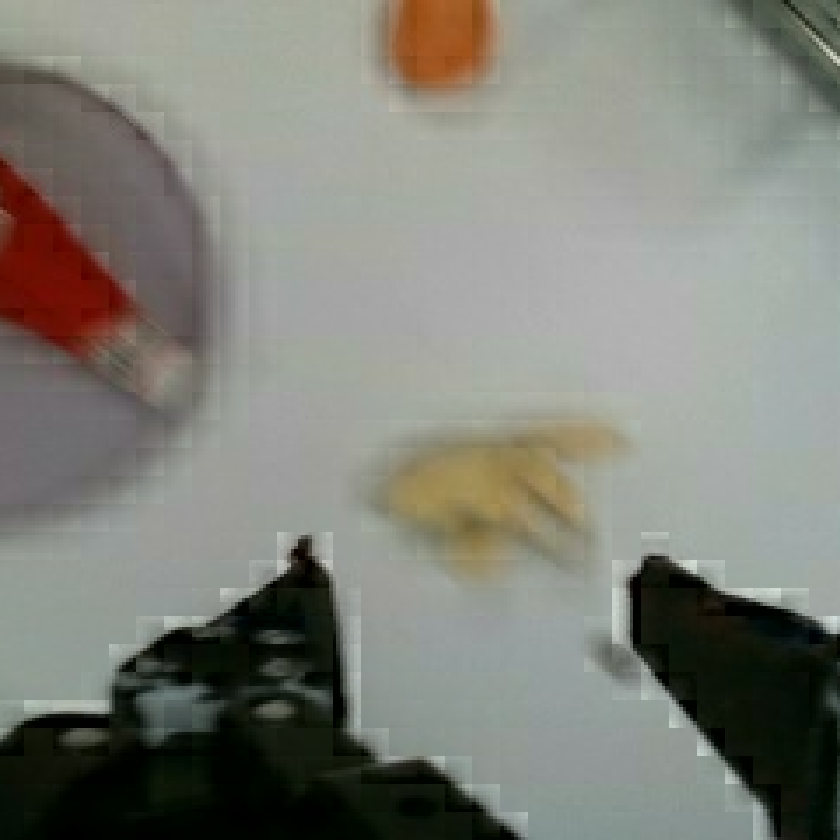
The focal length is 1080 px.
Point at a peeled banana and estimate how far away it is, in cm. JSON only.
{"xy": [498, 491], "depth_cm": 59.5}
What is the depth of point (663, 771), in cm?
59.5
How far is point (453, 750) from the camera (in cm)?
59.0
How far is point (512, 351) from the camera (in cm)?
59.7
